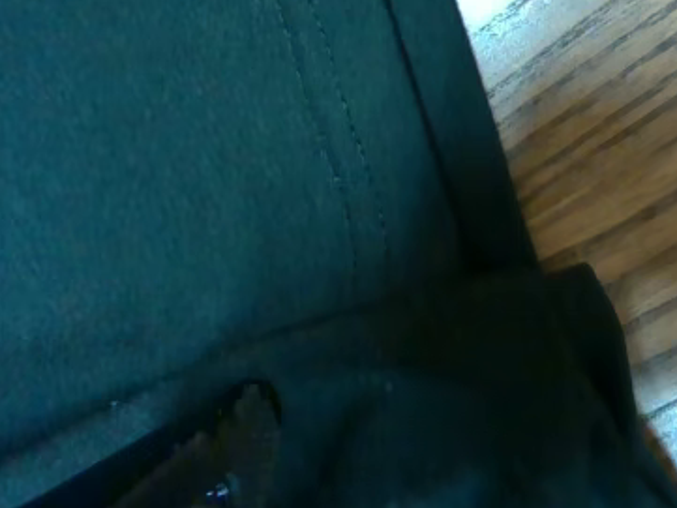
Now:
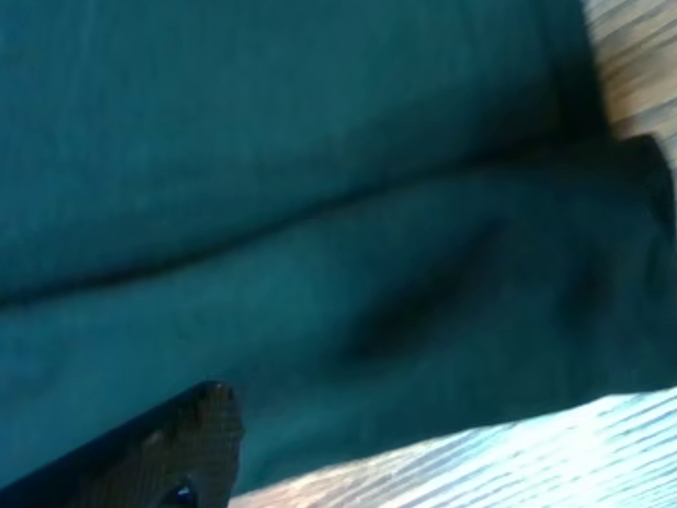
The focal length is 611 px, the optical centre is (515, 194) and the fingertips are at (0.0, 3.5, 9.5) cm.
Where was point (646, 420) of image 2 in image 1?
out of view
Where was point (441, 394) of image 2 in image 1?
out of view
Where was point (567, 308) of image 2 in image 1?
out of view
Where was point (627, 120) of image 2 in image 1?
[560, 255]
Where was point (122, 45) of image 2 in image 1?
out of view
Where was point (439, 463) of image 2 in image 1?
out of view
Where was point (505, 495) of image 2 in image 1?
out of view
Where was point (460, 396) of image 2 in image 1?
out of view
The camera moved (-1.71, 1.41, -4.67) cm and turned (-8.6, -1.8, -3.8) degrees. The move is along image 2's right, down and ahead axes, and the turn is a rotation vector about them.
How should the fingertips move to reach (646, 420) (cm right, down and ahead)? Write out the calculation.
Match in image 1: out of view, so can't triangulate
Estimated depth ≈ 18.6 cm
Right of the camera = (x − centre x) × depth / focal length = (646 − 515) × 18.6 / 611 = 4.0 cm
Down from the camera = (y − centre y) × depth / focal length = (420 − 194) × 18.6 / 611 = 6.9 cm
Offset = (right, down, depth) − fingertips = (4.0, 6.9, 18.6) − (0.0, 3.5, 9.5) = (4.0, 3.4, 9.1) cm
Between the fingers? no
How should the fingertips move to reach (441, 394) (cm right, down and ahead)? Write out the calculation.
Match in image 1: out of view, so can't triangulate
Estimated depth ≈ 18.7 cm
Right of the camera = (x − centre x) × depth / focal length = (441 − 515) × 18.7 / 611 = -2.3 cm
Down from the camera = (y − centre y) × depth / focal length = (394 − 194) × 18.7 / 611 = 6.1 cm
Offset = (right, down, depth) − fingertips = (-2.3, 6.1, 18.7) − (0.0, 3.5, 9.5) = (-2.3, 2.6, 9.2) cm
Between the fingers? no
